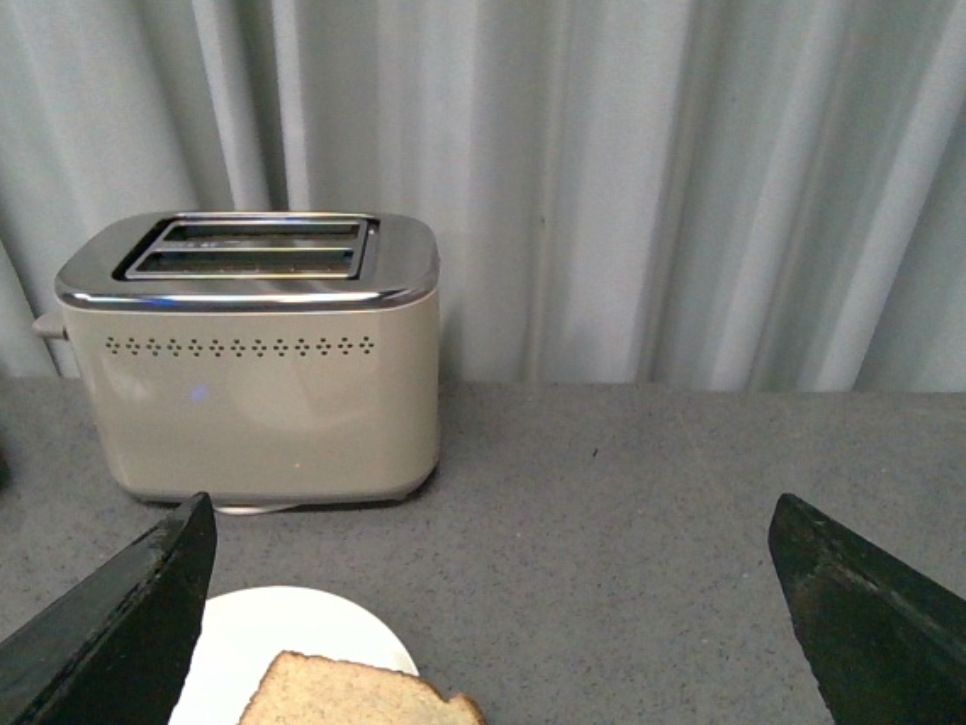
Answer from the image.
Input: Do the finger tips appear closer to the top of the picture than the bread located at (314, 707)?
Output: Yes.
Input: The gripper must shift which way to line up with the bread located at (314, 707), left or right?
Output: From what I can see, left.
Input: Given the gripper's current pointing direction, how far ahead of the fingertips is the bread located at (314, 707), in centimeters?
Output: 13.7 centimeters.
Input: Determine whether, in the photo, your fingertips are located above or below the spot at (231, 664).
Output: The fingertips appear above the spot at (231, 664) in the photo.
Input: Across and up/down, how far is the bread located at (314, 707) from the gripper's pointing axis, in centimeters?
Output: The sideways and vertical offset from the gripper's axis to the bread located at (314, 707) is 6.5 centimeters to the left and 26.3 centimeters down.
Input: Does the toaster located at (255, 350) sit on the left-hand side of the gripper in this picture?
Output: yes
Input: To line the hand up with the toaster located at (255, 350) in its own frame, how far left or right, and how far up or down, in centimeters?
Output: The gripper should go 11.4 centimeters to the left and 13.6 centimeters down.
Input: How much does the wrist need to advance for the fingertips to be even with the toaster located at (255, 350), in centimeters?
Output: 29.2 centimeters in the pointing direction.
